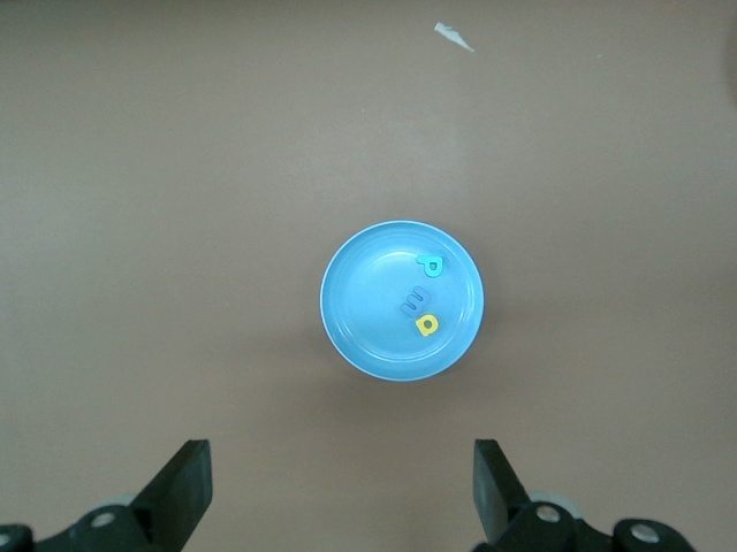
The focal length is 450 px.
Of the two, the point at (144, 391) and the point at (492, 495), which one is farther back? the point at (144, 391)
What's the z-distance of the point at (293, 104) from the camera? 542 mm
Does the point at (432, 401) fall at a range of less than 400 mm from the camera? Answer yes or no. no
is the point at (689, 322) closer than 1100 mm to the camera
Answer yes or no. yes
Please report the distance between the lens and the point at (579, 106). 526 mm
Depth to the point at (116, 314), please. 585 mm
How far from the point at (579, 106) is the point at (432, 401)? 405 mm
